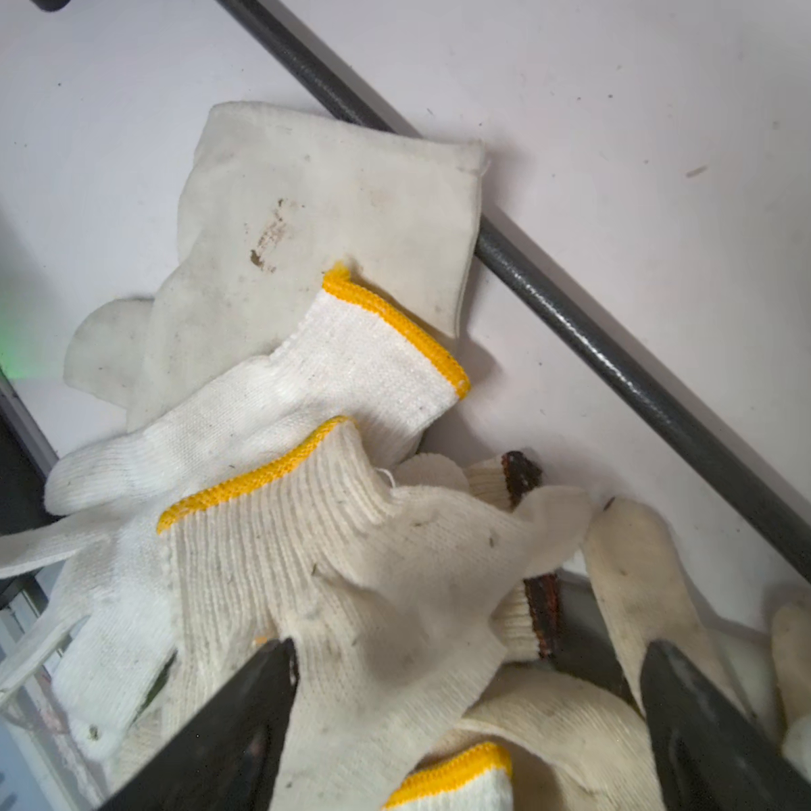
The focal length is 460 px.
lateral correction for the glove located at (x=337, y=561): left
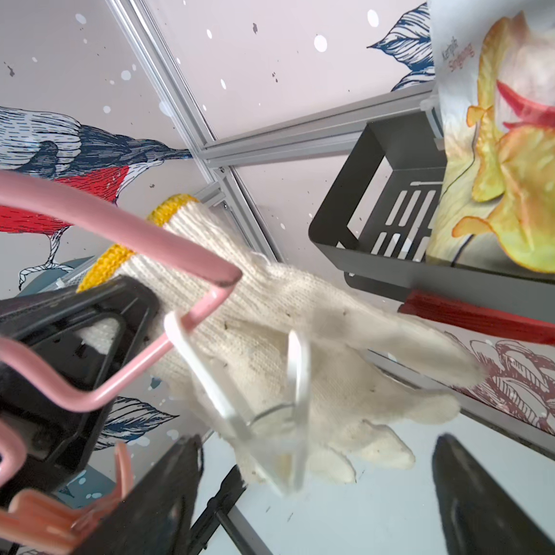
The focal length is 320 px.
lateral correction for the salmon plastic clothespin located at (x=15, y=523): left
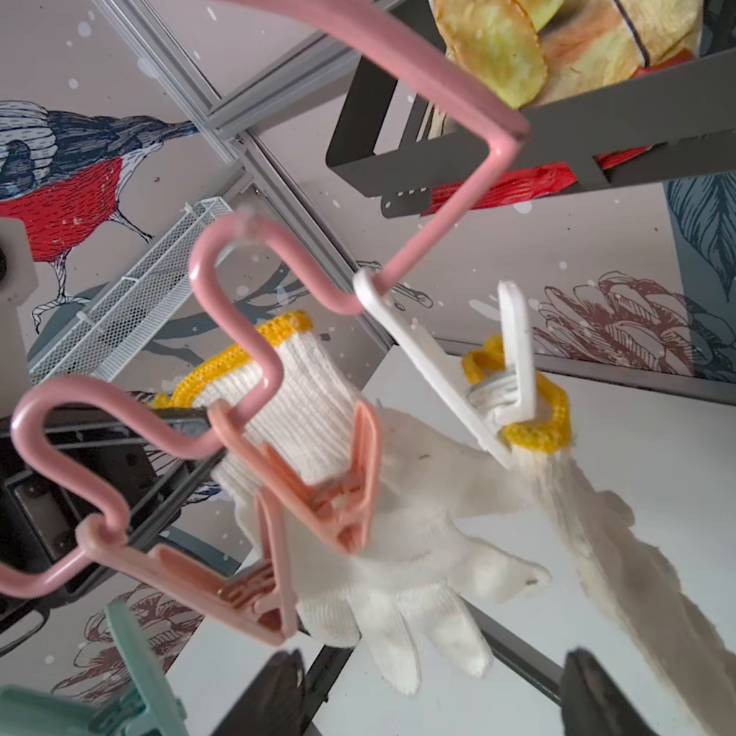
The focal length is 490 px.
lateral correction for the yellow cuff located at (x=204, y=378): left
